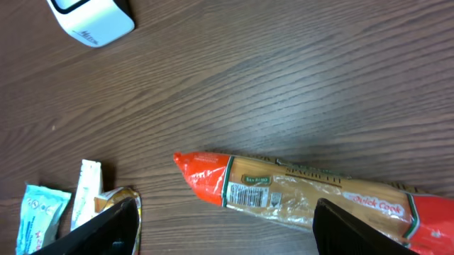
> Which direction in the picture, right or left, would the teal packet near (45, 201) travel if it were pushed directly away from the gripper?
left
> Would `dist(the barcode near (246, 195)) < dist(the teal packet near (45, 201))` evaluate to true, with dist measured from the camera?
yes
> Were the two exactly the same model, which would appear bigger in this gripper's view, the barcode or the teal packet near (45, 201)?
the barcode
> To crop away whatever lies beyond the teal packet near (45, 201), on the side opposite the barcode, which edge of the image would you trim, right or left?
left
